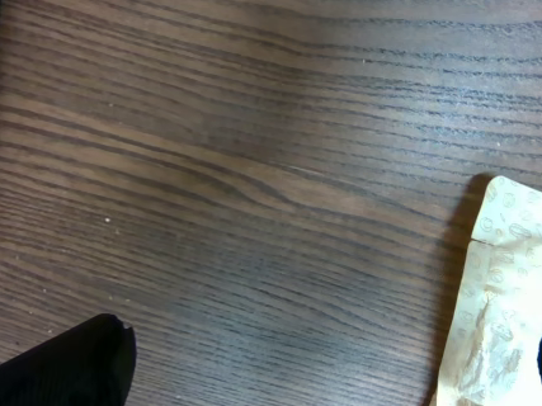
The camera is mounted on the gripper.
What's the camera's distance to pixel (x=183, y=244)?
18.9 cm
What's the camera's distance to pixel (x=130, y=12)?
17.2 cm
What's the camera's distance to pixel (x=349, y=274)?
17.9 cm
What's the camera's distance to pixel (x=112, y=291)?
20.0 cm
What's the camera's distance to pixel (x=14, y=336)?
21.4 cm
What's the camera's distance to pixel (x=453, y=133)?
16.0 cm
